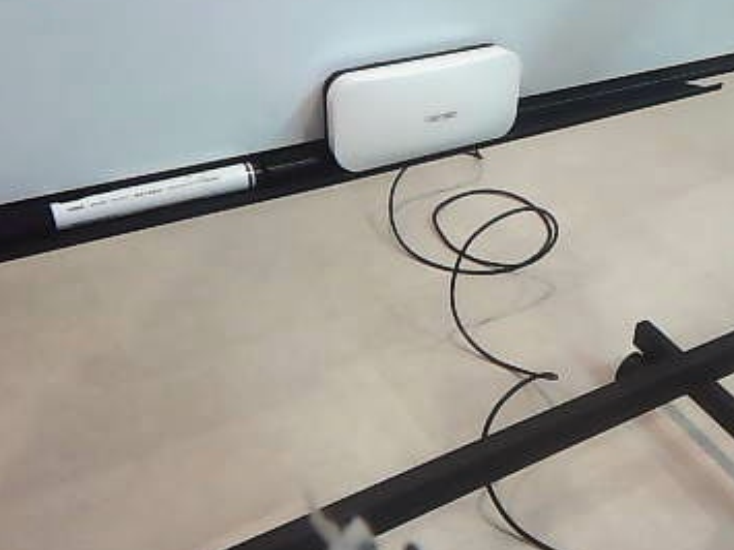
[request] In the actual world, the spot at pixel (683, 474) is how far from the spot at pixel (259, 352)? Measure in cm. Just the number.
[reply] 63.7
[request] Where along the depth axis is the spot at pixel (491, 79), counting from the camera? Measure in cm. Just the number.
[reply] 57.7
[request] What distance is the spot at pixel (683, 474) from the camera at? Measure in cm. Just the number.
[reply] 124.4
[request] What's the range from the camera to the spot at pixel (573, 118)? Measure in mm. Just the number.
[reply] 640
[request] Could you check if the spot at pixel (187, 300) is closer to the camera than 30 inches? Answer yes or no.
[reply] No
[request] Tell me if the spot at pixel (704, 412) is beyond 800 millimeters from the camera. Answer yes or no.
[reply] Yes
